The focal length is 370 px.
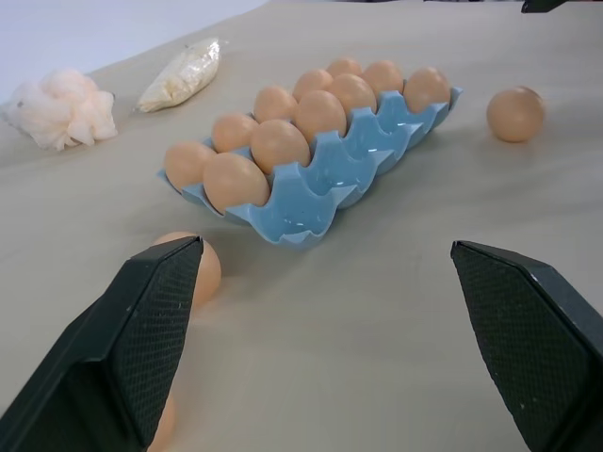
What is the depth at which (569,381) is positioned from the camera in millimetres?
61

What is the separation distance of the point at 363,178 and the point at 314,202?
45 mm

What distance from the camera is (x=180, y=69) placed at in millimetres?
448

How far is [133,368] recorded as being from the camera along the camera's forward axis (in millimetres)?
63

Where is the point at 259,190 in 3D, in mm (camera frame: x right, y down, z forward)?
(-26, -24, 240)

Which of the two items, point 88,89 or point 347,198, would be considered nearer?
point 347,198

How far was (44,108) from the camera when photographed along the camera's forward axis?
0.399m

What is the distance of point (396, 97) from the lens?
294mm

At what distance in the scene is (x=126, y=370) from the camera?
6.1cm

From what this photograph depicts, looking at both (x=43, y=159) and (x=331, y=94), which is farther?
(x=43, y=159)

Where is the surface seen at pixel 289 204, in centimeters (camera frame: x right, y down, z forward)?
(-0.7, -1.5, 24.3)

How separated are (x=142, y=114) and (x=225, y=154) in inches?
12.46

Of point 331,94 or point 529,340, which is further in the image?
point 331,94

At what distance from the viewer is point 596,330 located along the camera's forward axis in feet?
0.197

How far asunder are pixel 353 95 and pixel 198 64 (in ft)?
0.875

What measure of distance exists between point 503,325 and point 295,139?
0.663ft

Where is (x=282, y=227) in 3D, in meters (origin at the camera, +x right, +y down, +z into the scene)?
(-0.012, 0.000, 0.242)

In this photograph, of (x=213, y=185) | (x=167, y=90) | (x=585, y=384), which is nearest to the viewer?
(x=585, y=384)

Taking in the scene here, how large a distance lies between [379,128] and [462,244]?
7.88 inches

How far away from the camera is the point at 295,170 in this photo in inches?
9.43

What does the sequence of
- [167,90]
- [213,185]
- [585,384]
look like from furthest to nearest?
[167,90]
[213,185]
[585,384]

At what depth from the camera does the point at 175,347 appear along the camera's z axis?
8.2cm

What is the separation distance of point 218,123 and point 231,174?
0.066 m
